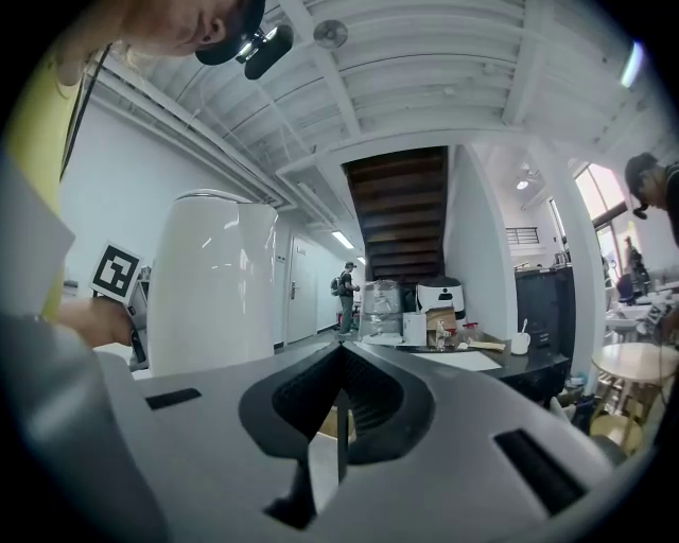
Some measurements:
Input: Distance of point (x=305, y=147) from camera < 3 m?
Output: yes
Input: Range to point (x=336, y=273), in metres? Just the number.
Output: 4.851
